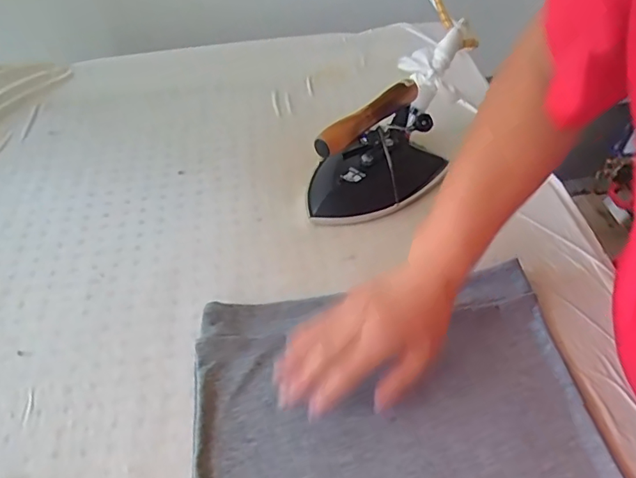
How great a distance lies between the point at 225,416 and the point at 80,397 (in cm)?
14.8

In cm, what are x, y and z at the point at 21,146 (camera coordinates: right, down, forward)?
(-42.0, -13.1, 71.1)

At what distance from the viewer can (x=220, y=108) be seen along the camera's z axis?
0.75m

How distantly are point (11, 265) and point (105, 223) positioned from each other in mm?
115

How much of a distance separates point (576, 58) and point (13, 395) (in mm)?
563

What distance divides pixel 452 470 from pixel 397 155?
391mm

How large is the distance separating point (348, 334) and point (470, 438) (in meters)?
0.14

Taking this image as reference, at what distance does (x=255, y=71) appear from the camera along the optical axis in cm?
78.8

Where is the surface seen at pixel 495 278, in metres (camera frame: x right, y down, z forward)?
(0.191, 0.042, 0.543)

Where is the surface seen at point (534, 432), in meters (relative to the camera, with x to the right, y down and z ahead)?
(0.192, 0.172, 0.448)

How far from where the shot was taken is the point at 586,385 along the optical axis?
48.4 centimetres

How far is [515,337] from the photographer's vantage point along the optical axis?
0.51m

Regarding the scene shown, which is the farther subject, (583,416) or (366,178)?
(366,178)

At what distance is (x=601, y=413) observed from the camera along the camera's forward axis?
464 mm

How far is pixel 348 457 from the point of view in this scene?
17.45 inches

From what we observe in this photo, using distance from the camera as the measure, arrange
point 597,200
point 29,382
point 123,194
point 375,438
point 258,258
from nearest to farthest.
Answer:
point 375,438
point 29,382
point 258,258
point 123,194
point 597,200

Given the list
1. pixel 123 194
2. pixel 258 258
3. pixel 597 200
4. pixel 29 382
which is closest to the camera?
pixel 29 382

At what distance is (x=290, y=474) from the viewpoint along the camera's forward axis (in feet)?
1.42

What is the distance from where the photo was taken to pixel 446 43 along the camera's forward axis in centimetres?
66.9

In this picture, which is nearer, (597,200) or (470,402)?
(470,402)

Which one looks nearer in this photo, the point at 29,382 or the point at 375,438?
the point at 375,438

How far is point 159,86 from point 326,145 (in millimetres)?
337

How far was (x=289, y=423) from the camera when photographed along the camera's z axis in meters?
0.46
